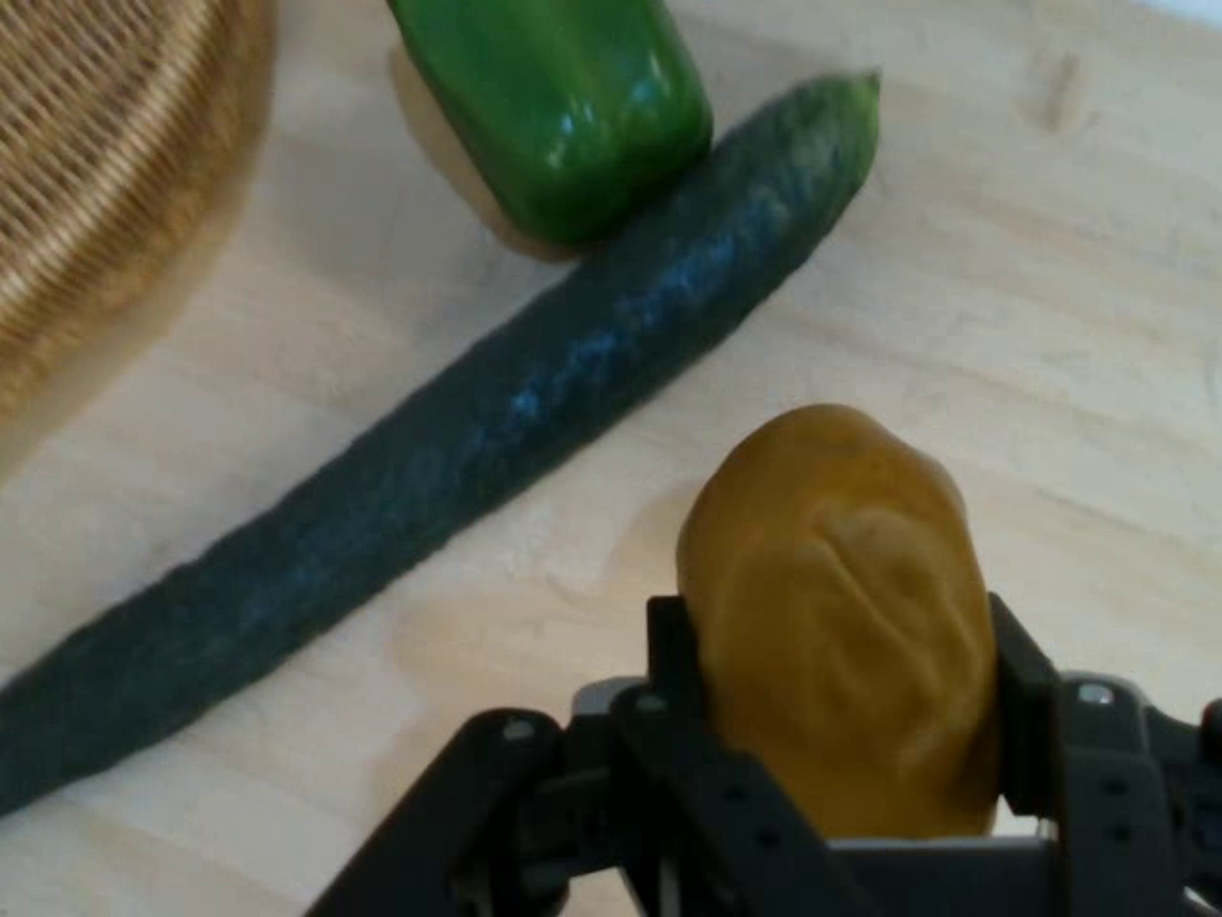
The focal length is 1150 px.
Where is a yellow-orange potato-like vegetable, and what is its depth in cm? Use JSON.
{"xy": [842, 602], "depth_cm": 14.8}
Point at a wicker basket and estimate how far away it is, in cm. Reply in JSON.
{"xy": [94, 172], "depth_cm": 31.9}
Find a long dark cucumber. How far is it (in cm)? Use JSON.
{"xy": [476, 432], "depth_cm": 28.2}
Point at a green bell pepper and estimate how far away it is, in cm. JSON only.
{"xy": [562, 86], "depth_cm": 28.1}
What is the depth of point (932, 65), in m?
0.32
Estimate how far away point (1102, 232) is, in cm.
30.6
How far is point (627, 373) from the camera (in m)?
0.29
